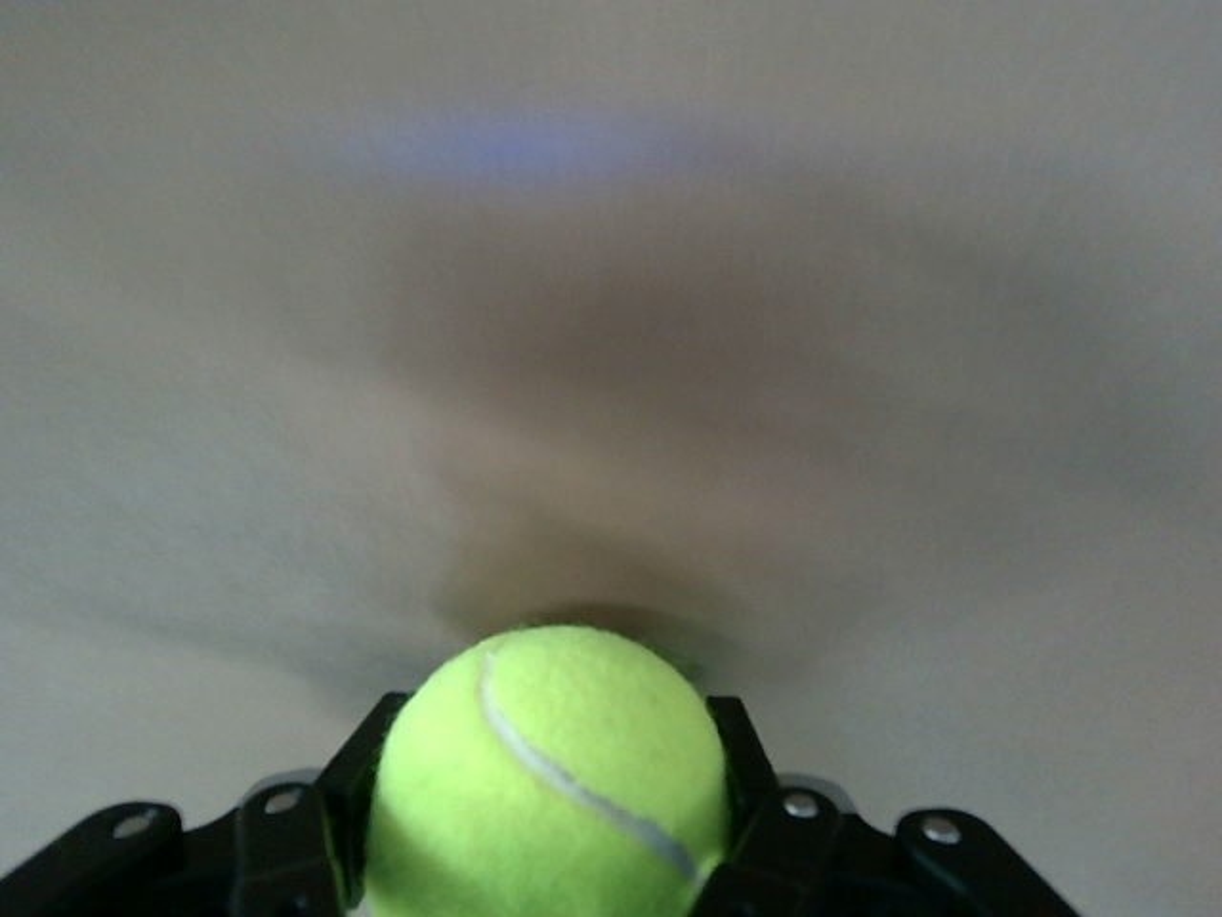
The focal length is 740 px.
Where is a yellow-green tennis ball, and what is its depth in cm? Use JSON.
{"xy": [548, 784], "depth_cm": 11.2}
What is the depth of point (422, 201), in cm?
10.2
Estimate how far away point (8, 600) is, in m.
0.159
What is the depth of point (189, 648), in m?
0.164
